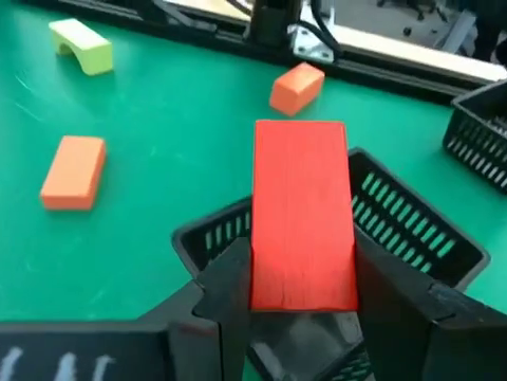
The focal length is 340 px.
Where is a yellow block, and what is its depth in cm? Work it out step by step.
Pixel: (77, 40)
Opposite edges: (49, 23), (112, 68)
Size in the image = √((112 − 49)² + (68 − 23)²) = 77 px
Real size ≈ 7.5 cm
Depth = focal length × real size ÷ size in the image = 340 × 7.5 ÷ 77 = 33.1 cm
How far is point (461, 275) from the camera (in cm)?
19.7
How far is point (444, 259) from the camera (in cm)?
21.9
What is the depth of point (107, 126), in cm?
29.8
